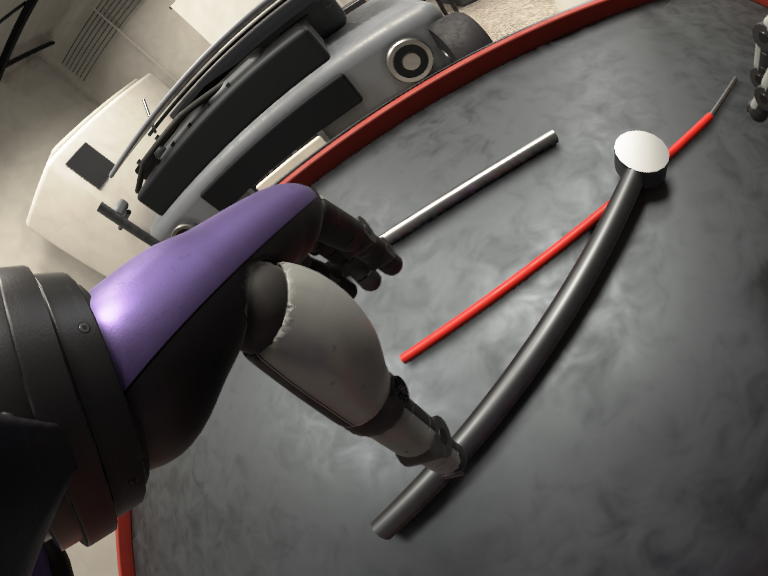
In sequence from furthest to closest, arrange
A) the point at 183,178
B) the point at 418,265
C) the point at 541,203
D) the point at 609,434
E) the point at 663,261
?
1. the point at 183,178
2. the point at 418,265
3. the point at 541,203
4. the point at 663,261
5. the point at 609,434

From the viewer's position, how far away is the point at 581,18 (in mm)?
614

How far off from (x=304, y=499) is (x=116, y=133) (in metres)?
4.541

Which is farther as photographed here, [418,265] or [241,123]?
[241,123]

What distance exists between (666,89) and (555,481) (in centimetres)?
73.4

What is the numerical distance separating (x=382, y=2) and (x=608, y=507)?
324.9 cm

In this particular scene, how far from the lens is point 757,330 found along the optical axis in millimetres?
229

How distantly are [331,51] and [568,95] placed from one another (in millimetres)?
1952

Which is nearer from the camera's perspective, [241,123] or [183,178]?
[241,123]

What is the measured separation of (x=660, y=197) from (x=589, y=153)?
153 mm

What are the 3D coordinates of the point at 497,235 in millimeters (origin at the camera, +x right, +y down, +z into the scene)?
(180, -83, 513)

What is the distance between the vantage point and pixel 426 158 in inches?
27.53

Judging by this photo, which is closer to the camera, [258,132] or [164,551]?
[164,551]

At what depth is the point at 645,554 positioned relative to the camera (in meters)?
0.206

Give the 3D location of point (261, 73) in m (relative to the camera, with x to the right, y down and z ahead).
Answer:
(-0.796, -1.393, 1.795)

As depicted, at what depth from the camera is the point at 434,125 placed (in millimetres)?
745

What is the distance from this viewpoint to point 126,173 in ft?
9.536

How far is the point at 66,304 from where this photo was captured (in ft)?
0.203

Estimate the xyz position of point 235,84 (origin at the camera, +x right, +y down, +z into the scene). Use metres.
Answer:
(-0.987, -1.352, 1.819)

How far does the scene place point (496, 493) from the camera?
13.42 inches

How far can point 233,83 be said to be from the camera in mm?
1888

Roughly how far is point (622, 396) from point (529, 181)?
0.376 meters

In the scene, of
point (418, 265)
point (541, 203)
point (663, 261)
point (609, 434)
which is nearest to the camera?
point (609, 434)
